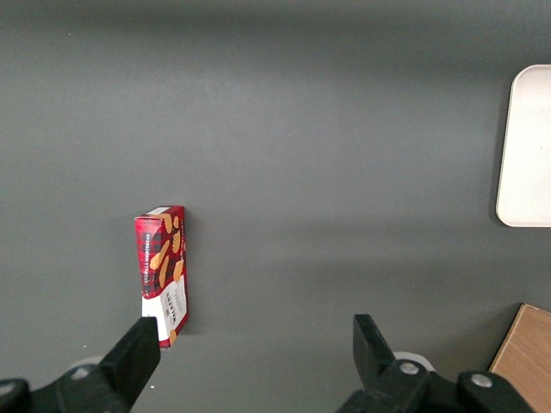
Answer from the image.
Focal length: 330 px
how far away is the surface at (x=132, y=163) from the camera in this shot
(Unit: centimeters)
53.6 centimeters.
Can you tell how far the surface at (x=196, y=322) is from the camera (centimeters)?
58.0 centimeters.
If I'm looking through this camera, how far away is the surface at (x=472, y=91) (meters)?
0.526 meters.
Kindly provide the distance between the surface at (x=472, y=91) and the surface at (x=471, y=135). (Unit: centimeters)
6.8 centimeters.
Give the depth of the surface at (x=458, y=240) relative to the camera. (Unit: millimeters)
562 millimeters.
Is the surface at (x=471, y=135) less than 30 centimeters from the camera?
No.
